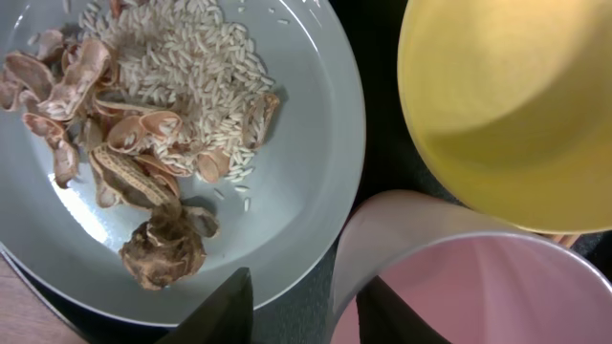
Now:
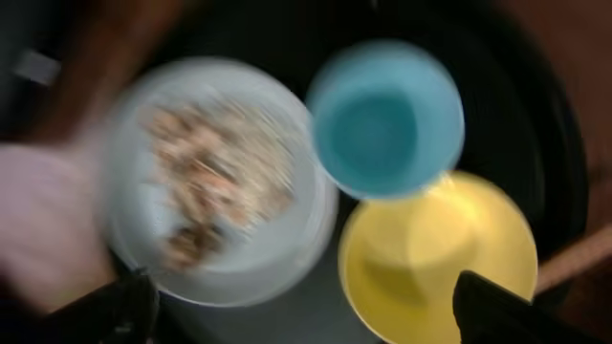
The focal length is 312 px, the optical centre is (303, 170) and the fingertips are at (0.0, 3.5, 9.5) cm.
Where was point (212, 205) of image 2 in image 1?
[166, 168]
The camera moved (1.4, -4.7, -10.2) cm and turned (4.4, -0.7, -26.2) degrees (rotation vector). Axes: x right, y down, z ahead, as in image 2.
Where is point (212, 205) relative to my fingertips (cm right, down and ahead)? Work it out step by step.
Match in image 1: (166, 168)
Lens distortion: small
Without the rotation = (166, 168) rotated by (-4.4, 0.7, 26.2) degrees = (181, 132)
Shift in y = 132 - 205 = -73 px
Pixels from centre = 132 - 170 = -38 px
Depth = (focal length * move down - pixels from centre * move ahead) / shift = (312 * (-4.7) - (-38) * (-10.2)) / (-73) = (-1466.4 - 387.6) / (-73) = -1854 / (-73) = 25.4 cm
Right of the camera = (x - centre x) * depth / focal length = (212 - 303) * 25.4 / 312 = -7.4 cm
Down from the camera = (y - centre y) * depth / focal length = (205 - 170) * 25.4 / 312 = 2.8 cm
Offset = (right, down, depth) - fingertips = (-7.4, 2.8, 25.4) - (0.0, 3.5, 9.5) = (-7.4, -0.7, 15.9) cm
Between the fingers? no
